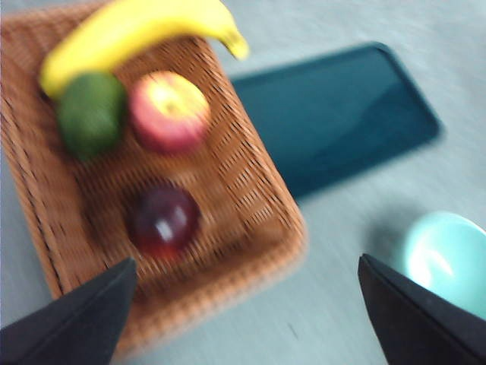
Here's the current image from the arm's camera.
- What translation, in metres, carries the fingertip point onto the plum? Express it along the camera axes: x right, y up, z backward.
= [-0.066, -0.001, -0.142]
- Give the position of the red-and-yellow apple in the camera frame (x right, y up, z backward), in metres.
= [-0.068, 0.062, -0.294]
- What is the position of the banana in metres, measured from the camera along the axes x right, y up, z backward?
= [-0.108, 0.138, -0.316]
